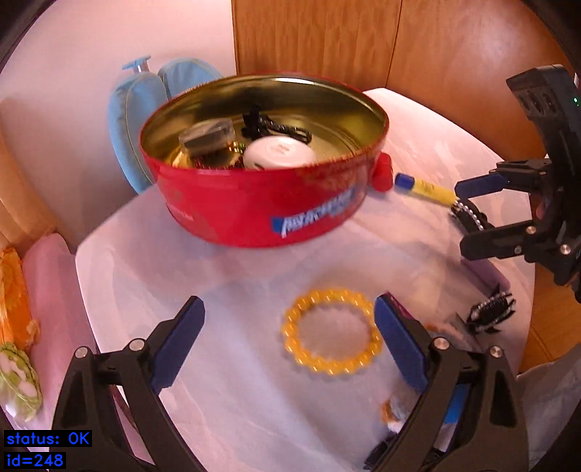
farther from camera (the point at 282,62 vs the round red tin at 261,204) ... point at 282,62
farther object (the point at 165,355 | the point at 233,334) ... point at 233,334
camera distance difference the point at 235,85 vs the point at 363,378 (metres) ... 0.141
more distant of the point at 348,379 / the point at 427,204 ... point at 427,204
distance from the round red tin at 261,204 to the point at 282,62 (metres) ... 0.854
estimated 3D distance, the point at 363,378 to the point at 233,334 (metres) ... 0.105
